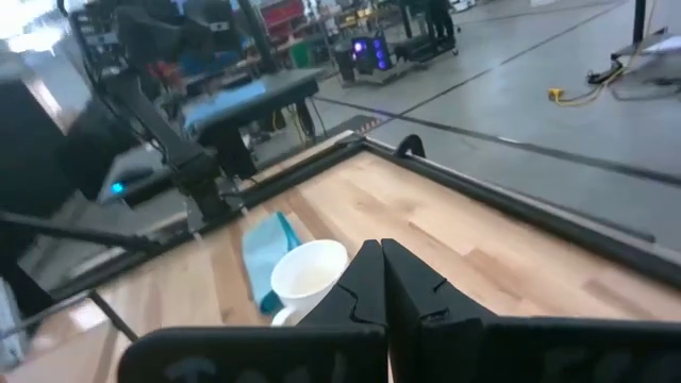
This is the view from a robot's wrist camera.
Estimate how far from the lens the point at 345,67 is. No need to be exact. Close to 508 cm.
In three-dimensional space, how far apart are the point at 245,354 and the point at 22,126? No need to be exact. Estimated: 516 cm.
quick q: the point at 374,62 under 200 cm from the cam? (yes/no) no
